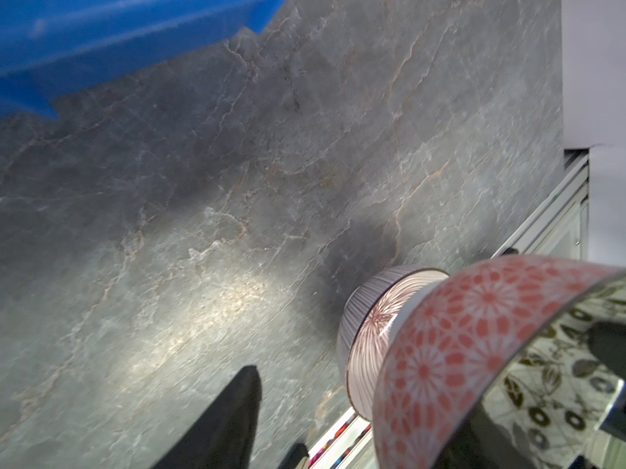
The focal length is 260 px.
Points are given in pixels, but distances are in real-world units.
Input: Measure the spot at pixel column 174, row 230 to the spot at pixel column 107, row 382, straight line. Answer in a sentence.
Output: The direct distance between the spot at pixel column 174, row 230 and the spot at pixel column 107, row 382 works out to 8.9 centimeters.
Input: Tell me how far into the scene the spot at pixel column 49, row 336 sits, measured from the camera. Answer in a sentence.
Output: The estimated depth of the spot at pixel column 49, row 336 from the camera is 14.8 centimeters.
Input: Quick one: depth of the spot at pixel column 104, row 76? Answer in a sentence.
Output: Seen from the camera, the spot at pixel column 104, row 76 lies at a depth of 12.7 centimeters.
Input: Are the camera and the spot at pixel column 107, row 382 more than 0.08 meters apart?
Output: yes
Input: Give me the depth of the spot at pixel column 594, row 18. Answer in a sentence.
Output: The camera is separated from the spot at pixel column 594, row 18 by 27.4 centimeters.
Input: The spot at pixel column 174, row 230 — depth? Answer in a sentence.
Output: Measured from the camera, the spot at pixel column 174, row 230 is 16.0 centimeters away.
